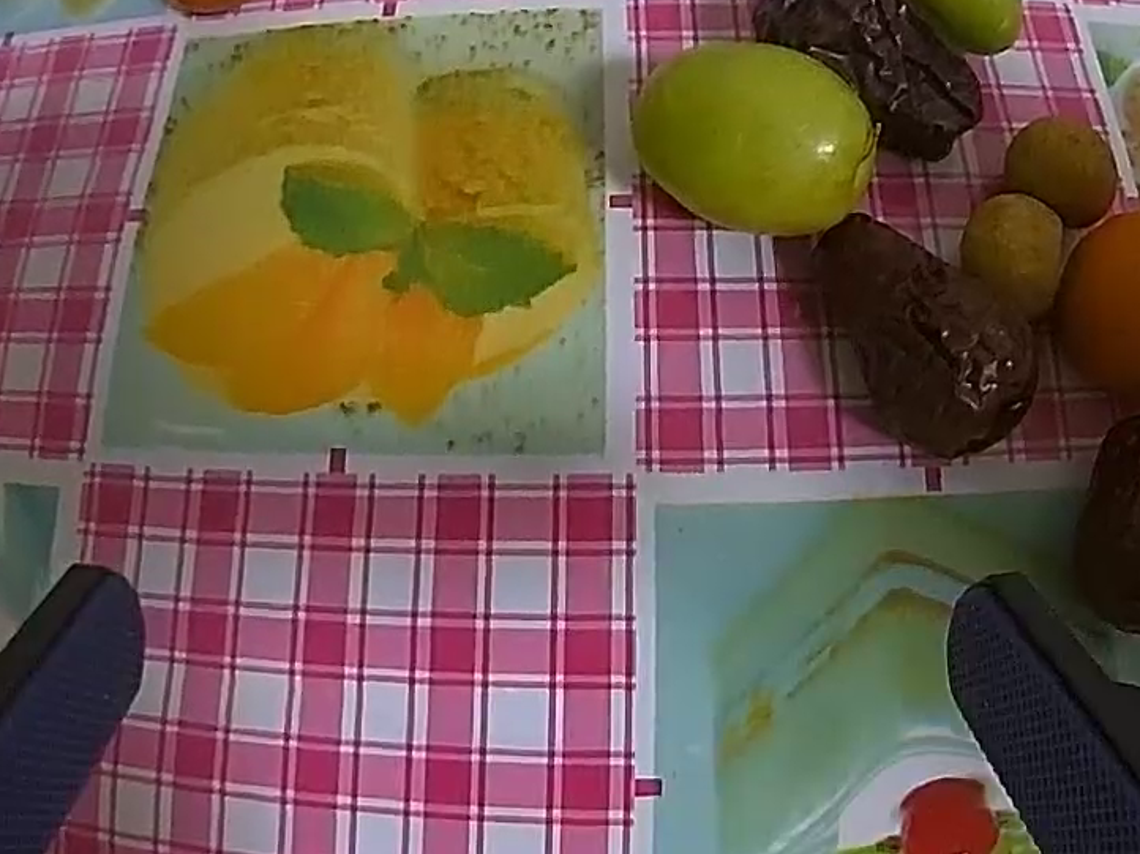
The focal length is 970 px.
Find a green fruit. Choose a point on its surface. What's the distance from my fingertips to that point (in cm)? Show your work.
Where the fingertips would meet: pixel (534, 540), depth: about 13.1 cm
Green fruit: pixel (744, 128), depth: about 18.4 cm
Ahead = object depth - fingertip depth = 18.4 - 13.1 = 5.3 cm
Right of the fingertips: about 4.1 cm
Down from the fingertips: about -6.6 cm
Distance = sqrt(ahead^2 + right^2 + down^2) = sqrt(5.3^2 + 4.1^2 + (-6.6)^2) = 9.4 cm
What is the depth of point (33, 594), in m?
0.189
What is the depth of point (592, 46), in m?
0.234
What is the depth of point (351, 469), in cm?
19.6
